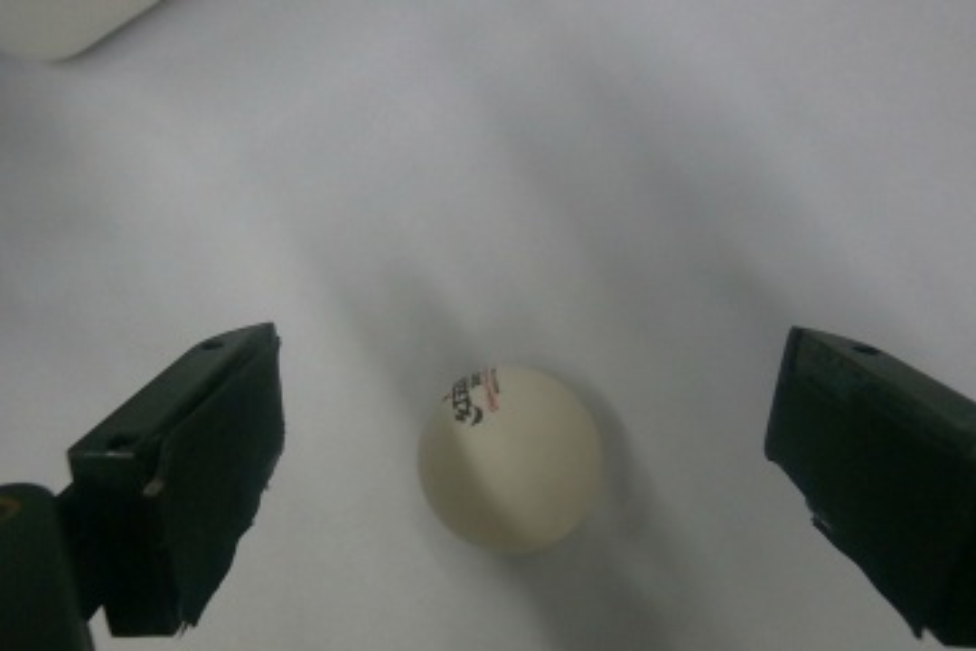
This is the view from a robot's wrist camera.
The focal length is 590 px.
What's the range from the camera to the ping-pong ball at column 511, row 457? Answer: 11.3 cm
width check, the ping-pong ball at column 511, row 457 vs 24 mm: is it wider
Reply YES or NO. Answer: YES
